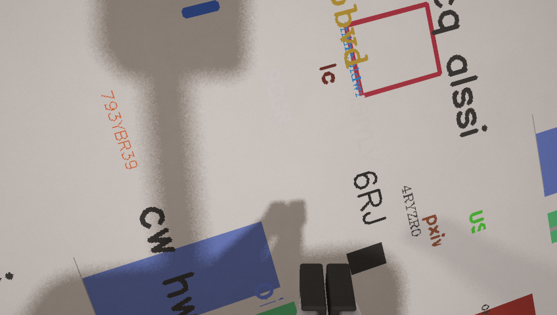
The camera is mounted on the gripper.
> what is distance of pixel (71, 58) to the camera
14.3 cm
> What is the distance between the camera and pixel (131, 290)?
15.8 cm
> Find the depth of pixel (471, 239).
18.0 cm
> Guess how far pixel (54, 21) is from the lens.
14.1 cm
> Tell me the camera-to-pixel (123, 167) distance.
15.1 cm
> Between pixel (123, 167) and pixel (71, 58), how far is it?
4.0 cm
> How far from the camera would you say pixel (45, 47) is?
14.1 cm
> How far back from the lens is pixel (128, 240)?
15.5 cm
